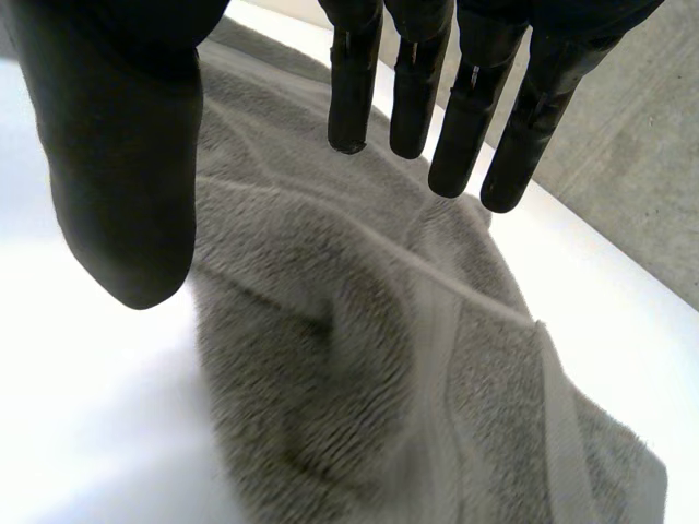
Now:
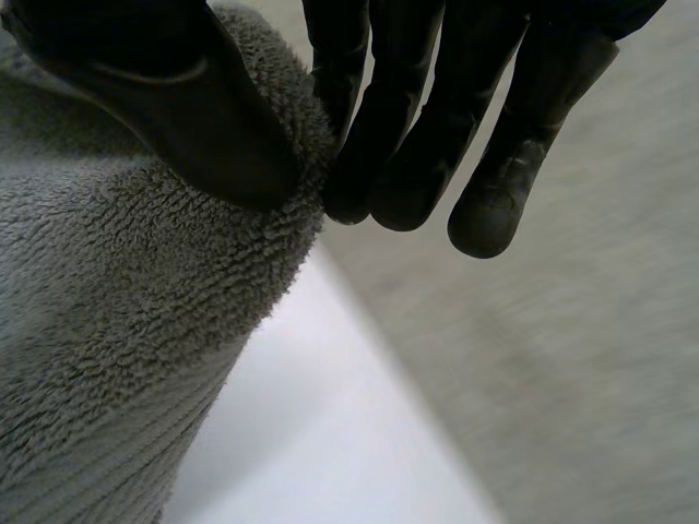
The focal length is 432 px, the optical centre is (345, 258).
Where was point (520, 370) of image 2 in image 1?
out of view
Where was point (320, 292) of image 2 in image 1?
[641, 275]
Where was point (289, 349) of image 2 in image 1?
[661, 335]
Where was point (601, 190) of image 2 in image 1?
out of view
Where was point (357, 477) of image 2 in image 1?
out of view
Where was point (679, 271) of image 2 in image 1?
out of view
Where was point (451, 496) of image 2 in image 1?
out of view
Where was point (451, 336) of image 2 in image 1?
out of view
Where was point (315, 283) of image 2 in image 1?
[630, 267]
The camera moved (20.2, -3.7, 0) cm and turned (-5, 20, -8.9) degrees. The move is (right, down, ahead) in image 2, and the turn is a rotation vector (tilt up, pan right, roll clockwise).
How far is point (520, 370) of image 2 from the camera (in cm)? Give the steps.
In image 1: out of view, so can't triangulate
Estimated depth ≈ 57.4 cm
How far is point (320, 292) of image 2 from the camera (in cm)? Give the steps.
In image 1: (641, 275)
Lens distortion: small
With the camera's turn undone = (641, 275) rotated by (5, -20, 8.9) degrees = (454, 265)
Shift in x = 454 - 320 = 134 px
Pixels from centre = 454 - 345 = 109 px
Depth = (focal length × move right - pixels from centre × move ahead) / shift = (432 × 20.2 - 109 × 0) / 134 = (8726.4 - 0) / 134 = 8726.4 / 134 = 65.1 cm
